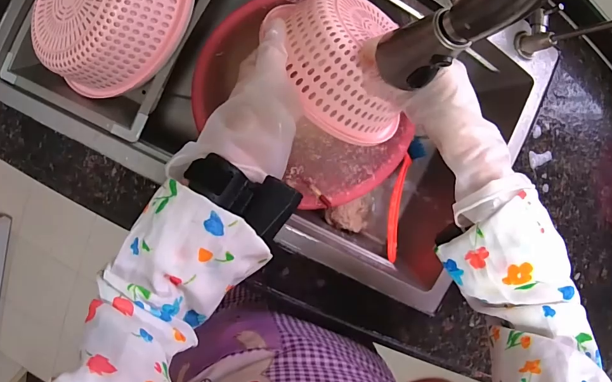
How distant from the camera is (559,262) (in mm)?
295

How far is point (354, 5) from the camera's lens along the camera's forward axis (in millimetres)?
400

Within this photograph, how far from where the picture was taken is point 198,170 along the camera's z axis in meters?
0.321

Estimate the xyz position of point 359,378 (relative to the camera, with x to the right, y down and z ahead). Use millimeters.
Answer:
(53, 185, 350)

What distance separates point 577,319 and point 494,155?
0.171m

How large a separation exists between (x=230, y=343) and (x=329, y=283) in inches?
5.82

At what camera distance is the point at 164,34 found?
1.361 feet

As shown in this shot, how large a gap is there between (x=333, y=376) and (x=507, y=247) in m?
0.202

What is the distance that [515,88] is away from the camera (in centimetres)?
50.9

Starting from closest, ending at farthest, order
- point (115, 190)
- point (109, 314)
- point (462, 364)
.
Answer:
point (109, 314) < point (115, 190) < point (462, 364)

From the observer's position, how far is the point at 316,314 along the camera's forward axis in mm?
494

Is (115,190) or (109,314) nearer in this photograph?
(109,314)

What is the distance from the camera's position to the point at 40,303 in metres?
1.233

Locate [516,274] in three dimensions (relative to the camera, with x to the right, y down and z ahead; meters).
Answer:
(0.183, 0.069, 0.296)

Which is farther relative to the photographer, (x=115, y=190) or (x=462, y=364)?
(x=462, y=364)

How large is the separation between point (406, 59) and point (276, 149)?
13.8 centimetres

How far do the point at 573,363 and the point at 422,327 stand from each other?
0.279m

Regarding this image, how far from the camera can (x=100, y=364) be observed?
8.08 inches

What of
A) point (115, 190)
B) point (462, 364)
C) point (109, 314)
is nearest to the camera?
point (109, 314)

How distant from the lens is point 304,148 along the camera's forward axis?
55.0 centimetres

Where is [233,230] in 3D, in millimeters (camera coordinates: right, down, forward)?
(-57, 31, 302)

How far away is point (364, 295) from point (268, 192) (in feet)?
0.798
